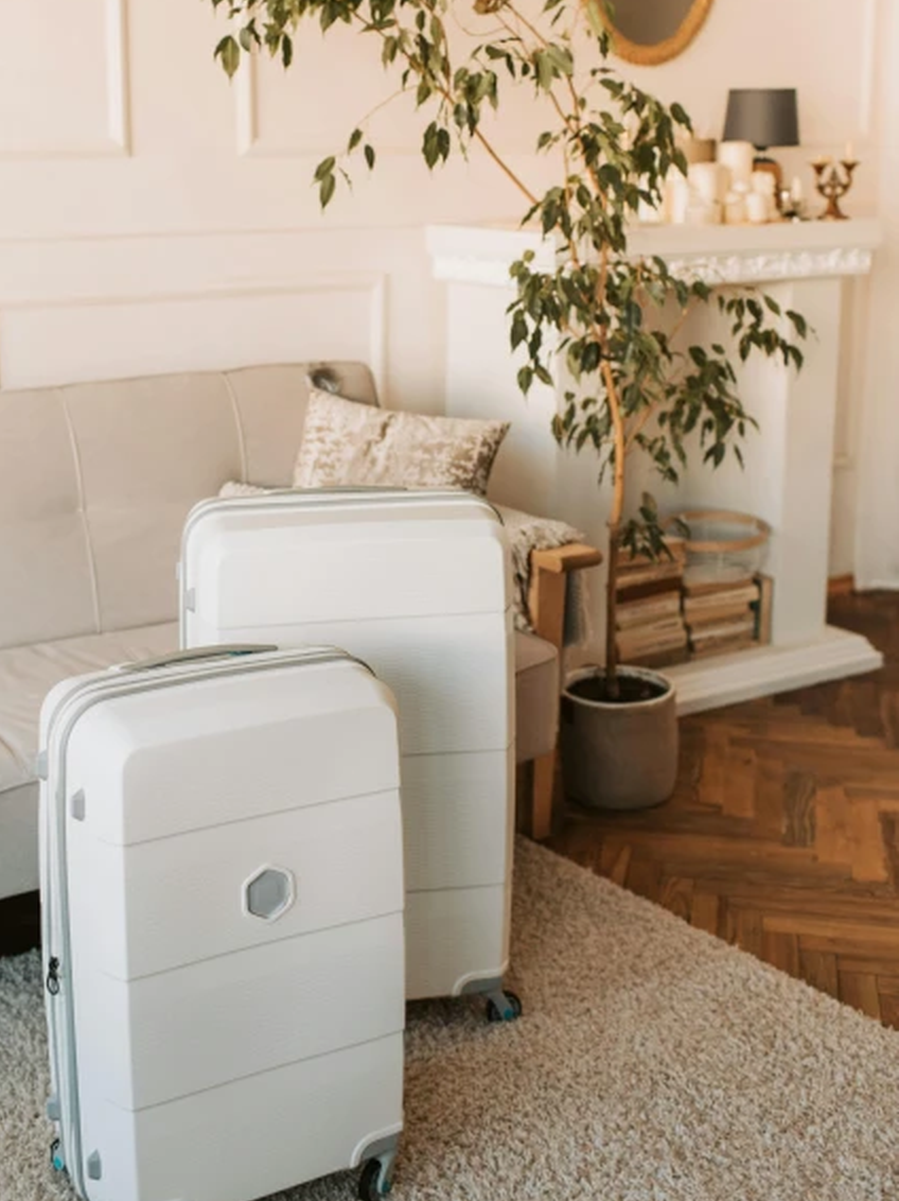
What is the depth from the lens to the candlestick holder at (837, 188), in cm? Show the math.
Edges: (833, 159), (833, 220)
Physical size across the view ~ 15.3 cm
Size in the image = 220 - 159 = 61 px
Focal length ~ 1670 px
Depth = focal length * physical size / size in the image = 1670 * 15.3 / 61 = 418.9 cm
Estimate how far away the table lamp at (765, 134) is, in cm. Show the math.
Edges: (777, 88), (777, 189)
Physical size across the view ~ 24.7 cm
Size in the image = 189 - 88 = 101 px
Depth = focal length * physical size / size in the image = 1670 * 24.7 / 101 = 408.4 cm
